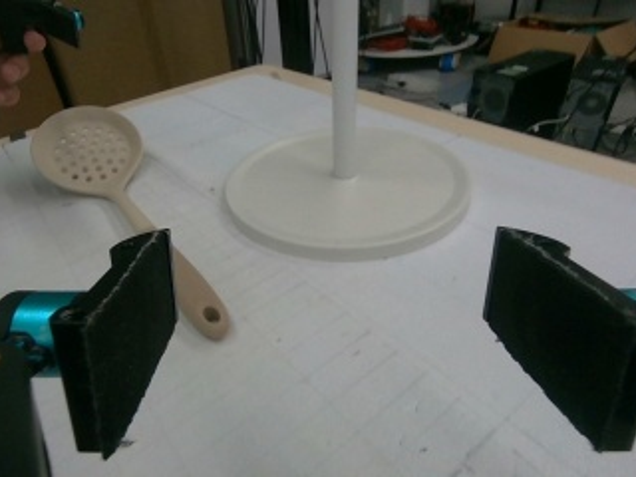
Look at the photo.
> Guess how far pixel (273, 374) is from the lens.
Maybe 226 mm.
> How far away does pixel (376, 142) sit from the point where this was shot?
Pixel (376, 142) sits about 431 mm away.
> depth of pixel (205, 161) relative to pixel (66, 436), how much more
Pixel (205, 161) is farther by 243 mm.
